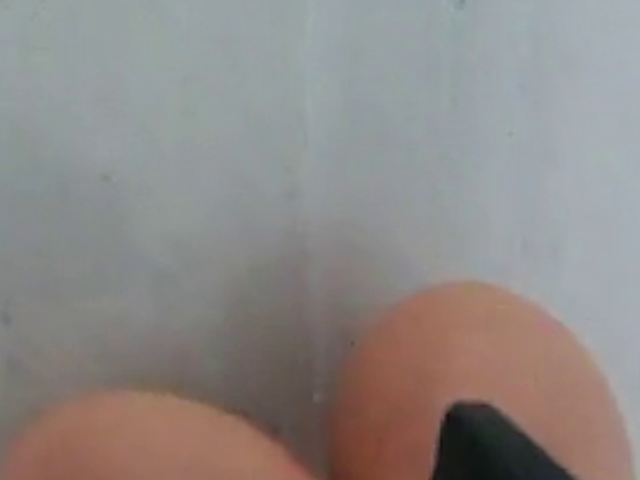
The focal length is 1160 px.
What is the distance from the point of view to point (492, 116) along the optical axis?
202mm

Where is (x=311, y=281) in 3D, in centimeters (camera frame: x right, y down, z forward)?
(-0.1, 0.7, 19.1)

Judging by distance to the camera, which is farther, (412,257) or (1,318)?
(412,257)

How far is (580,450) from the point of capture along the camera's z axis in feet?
0.535

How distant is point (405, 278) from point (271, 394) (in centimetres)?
3.0

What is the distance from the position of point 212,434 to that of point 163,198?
41 millimetres

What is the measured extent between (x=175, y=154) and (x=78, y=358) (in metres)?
0.034

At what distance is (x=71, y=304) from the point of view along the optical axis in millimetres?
173

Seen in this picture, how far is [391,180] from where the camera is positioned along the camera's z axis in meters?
0.195

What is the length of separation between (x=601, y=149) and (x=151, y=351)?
0.090m

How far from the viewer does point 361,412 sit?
0.167 m

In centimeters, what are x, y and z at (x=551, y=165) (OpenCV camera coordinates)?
(4.1, -1.3, 21.0)

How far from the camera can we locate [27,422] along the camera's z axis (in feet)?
0.566

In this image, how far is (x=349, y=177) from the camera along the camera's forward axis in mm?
191

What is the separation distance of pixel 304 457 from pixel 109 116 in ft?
0.217

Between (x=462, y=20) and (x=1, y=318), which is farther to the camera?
(x=462, y=20)

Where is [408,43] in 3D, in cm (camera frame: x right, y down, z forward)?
(1.4, -3.2, 19.2)

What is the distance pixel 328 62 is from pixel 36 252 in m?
0.055

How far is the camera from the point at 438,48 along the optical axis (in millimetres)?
194

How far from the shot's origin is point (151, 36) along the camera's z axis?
17.1 cm
